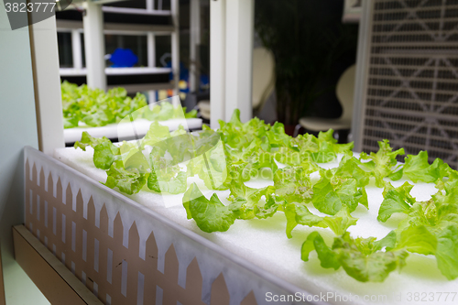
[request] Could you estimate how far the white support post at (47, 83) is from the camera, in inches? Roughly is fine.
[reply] about 72 in
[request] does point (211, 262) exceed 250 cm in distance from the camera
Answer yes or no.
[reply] no
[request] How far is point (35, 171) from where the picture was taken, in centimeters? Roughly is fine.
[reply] about 174 cm
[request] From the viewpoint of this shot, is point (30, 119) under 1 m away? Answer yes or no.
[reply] no
